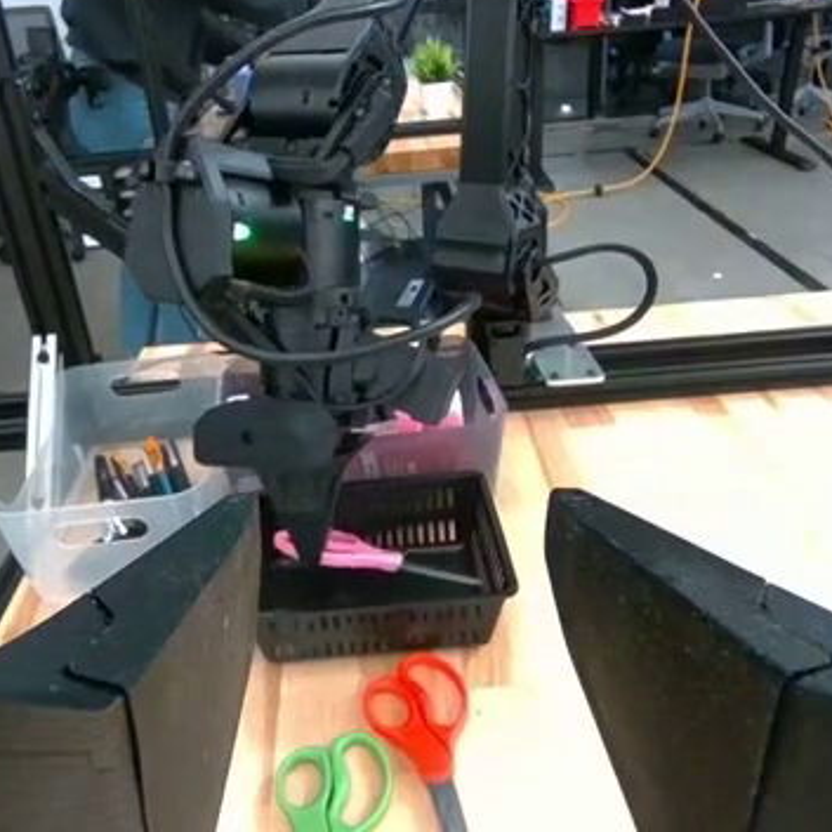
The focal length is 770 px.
Looking at the black slatted basket @ (338, 611), you'd find the gripper off to the right in this shot.
Sliding the black slatted basket @ (338, 611) over to the scissors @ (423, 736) would move it in the image in this vertical direction: down.
In the image, the sideways direction away from the scissors for the gripper is left.
